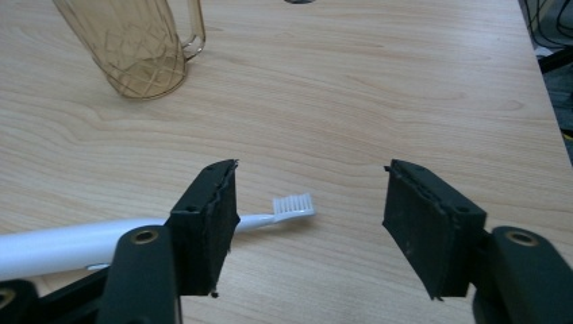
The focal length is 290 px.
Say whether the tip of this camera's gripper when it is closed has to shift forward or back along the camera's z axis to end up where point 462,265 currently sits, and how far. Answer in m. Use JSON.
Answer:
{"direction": "back", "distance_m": 0.041}

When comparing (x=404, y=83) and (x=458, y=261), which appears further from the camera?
(x=404, y=83)

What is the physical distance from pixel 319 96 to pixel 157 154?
0.139 metres

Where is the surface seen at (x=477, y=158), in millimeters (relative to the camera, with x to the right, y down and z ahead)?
(133, -2, 203)

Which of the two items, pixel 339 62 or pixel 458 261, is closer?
pixel 458 261

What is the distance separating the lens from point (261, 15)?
1.137 feet

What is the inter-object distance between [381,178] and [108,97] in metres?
0.247

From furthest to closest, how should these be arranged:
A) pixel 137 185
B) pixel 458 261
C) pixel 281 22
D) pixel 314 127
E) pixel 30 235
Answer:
pixel 281 22 > pixel 314 127 > pixel 137 185 > pixel 30 235 > pixel 458 261

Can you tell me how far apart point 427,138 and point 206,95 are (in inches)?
7.32

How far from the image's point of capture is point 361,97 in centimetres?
24.7

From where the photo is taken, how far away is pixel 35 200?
0.202 m

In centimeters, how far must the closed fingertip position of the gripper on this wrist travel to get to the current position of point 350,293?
8.0

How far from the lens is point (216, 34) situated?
32.6 cm

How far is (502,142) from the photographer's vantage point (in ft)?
0.687

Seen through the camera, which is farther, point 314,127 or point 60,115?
point 60,115

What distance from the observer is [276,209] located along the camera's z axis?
0.181 m

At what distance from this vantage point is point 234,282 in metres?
0.161

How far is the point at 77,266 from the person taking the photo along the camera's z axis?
16.4 centimetres

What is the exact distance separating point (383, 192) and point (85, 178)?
0.687 feet

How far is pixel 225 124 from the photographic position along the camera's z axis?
23.7cm

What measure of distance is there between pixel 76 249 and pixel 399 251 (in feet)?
0.591

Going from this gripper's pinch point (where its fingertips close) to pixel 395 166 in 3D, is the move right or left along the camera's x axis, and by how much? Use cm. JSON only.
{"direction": "right", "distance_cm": 2.9}

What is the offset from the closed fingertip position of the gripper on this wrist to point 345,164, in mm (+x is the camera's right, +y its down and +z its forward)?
(33, -5, 93)

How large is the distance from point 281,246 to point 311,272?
2.2 cm

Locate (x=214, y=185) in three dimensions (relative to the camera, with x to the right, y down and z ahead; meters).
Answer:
(-0.020, 0.007, 0.083)

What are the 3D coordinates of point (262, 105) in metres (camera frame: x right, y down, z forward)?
(-0.019, -0.047, 0.248)

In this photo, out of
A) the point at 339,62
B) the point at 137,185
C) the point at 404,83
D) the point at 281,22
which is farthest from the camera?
the point at 281,22
